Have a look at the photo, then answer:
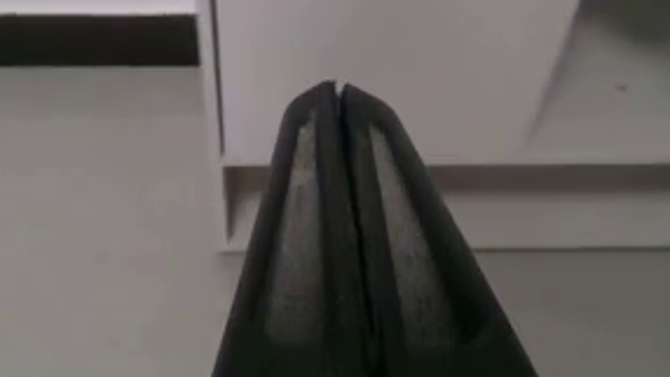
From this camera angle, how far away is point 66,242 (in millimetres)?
812

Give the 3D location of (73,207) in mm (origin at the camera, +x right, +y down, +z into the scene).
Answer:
(-292, 20, 839)

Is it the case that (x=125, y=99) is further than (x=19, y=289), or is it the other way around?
(x=125, y=99)

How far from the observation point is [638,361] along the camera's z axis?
0.80 metres

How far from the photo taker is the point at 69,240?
0.81 meters

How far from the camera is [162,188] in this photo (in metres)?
0.86

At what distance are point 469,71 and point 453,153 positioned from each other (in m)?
0.10

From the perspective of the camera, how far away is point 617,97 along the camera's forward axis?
78.4 centimetres

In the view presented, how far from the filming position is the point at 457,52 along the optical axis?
0.61 metres

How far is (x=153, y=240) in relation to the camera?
0.82 metres

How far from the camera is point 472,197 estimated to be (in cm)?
85.2

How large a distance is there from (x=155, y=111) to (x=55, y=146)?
12.7 centimetres

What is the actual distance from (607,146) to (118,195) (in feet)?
1.69

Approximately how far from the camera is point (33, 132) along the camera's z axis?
89.5cm

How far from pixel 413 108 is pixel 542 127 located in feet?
0.53

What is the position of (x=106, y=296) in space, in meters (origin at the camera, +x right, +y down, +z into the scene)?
(-0.236, 0.110, 0.780)

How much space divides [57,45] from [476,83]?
55.3 cm

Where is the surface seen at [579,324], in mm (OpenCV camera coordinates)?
(247, 137, 814)

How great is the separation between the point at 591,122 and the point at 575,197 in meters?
0.13
